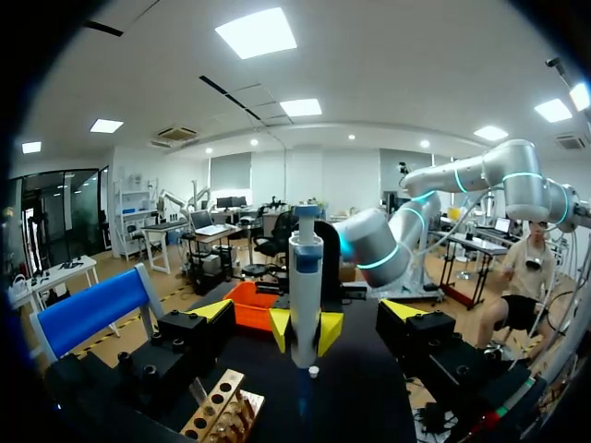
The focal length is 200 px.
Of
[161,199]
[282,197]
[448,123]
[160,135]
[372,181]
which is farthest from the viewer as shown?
[282,197]

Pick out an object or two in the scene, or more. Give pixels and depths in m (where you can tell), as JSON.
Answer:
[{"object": "pipette", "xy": [305, 278], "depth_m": 0.132}, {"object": "rack", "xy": [220, 410]}]

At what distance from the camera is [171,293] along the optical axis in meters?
1.98

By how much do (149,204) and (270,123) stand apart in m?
3.53

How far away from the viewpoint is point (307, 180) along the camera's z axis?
16.926 feet

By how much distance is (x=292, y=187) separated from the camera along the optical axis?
5.25 metres

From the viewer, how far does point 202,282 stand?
2237mm

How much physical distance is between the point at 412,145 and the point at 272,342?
5172 millimetres

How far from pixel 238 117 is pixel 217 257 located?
8.213 feet

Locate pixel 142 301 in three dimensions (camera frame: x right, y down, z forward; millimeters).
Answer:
(-314, 137, 264)

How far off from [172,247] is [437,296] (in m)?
5.20

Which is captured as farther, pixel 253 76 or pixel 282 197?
pixel 282 197

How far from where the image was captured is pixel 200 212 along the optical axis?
2.24 m

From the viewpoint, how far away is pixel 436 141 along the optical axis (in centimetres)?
335.4

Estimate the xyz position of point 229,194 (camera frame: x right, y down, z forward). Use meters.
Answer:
(-2.348, -1.139, 5.726)

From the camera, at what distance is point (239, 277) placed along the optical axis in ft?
8.59

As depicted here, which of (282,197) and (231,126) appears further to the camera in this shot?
(282,197)

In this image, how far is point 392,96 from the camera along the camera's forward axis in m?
2.09
